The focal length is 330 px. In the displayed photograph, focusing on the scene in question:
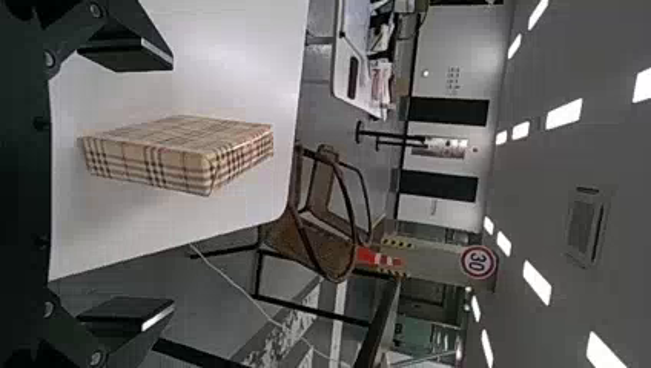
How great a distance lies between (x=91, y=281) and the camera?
1.201 m

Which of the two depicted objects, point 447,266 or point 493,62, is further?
point 493,62

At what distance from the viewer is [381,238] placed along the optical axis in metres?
8.445

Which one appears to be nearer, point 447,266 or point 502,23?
point 447,266

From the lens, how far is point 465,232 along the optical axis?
9440 mm

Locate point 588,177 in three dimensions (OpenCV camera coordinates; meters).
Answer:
(2.847, -0.060, 3.647)

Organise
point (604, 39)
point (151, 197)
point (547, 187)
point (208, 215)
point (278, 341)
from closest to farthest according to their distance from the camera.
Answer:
point (151, 197) → point (208, 215) → point (278, 341) → point (604, 39) → point (547, 187)

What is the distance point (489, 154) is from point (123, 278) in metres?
9.461

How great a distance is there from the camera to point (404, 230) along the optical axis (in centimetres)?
989.0

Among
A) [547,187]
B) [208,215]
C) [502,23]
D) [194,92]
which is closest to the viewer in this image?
[194,92]

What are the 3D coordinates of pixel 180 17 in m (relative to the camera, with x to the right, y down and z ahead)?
(-0.145, -0.160, 0.320)

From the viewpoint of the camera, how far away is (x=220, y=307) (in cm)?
199.6

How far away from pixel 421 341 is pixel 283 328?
8340 millimetres

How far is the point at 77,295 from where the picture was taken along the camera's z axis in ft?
3.806

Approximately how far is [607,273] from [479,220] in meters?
6.453

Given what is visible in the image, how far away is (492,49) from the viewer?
8.729 meters

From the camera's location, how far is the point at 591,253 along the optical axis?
131.00 inches

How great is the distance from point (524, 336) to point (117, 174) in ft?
19.844

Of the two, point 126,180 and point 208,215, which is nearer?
point 126,180

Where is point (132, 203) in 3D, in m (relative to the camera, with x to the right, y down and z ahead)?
(-0.175, 0.018, 0.293)

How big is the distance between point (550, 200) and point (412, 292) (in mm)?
7347

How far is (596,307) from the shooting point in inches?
123.64

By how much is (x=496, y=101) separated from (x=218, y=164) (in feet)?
33.139
